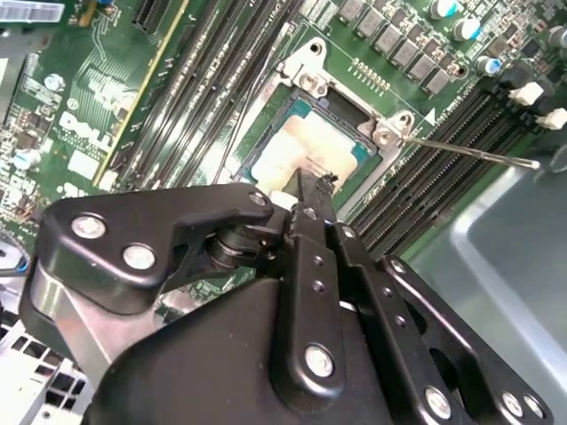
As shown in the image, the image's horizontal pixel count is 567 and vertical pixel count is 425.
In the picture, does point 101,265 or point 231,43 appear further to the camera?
point 231,43

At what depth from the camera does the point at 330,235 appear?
0.131 meters

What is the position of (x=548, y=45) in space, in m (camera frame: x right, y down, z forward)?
(0.121, -0.075, 0.158)

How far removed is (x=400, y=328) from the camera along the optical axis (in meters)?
0.082

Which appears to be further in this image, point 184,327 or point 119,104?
point 119,104

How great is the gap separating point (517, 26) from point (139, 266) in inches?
7.21

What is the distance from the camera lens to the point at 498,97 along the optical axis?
15.5cm

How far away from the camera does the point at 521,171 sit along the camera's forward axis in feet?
0.601

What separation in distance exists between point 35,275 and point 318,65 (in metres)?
0.138

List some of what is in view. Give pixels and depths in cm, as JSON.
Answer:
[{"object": "thin locking lever", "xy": [469, 152], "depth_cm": 13.0}]

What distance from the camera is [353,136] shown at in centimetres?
17.4

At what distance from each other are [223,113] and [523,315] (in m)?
0.159

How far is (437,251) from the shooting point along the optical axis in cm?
20.0

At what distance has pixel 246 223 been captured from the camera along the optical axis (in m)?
0.107

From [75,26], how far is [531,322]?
219mm

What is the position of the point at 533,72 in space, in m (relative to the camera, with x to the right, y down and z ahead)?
(0.110, -0.061, 0.152)

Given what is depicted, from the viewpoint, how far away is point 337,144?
17.2 centimetres
